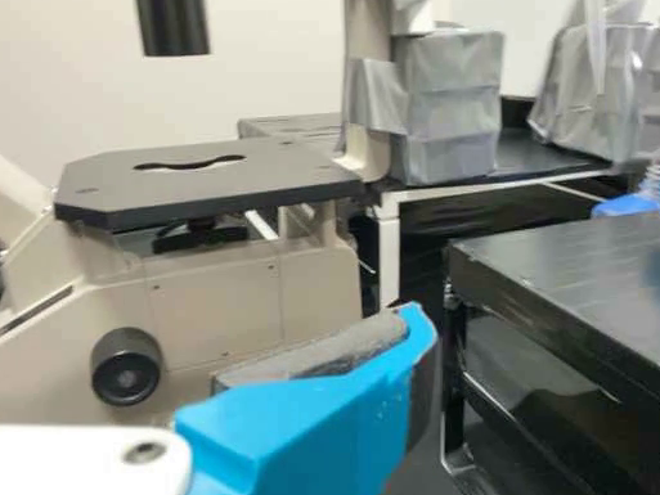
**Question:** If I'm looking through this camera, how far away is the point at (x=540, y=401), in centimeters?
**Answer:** 40.9 cm

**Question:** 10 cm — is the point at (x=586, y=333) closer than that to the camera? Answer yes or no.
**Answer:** no

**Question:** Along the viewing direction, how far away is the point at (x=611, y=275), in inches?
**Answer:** 10.4 in

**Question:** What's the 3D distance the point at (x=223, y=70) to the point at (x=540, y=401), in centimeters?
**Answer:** 82.5 cm

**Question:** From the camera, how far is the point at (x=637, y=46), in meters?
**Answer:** 0.445 m

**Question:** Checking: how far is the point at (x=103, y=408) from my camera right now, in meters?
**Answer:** 0.383 m

